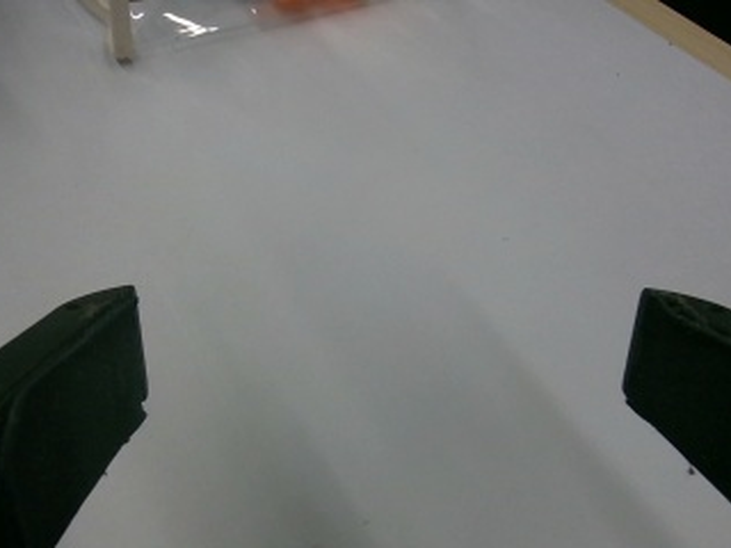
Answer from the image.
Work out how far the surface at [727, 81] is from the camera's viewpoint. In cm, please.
Approx. 34.2 cm.
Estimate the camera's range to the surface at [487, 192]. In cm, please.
Approx. 24.7 cm.
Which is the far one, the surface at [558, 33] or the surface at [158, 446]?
The surface at [558, 33].
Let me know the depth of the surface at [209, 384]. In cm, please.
Approx. 17.3 cm.
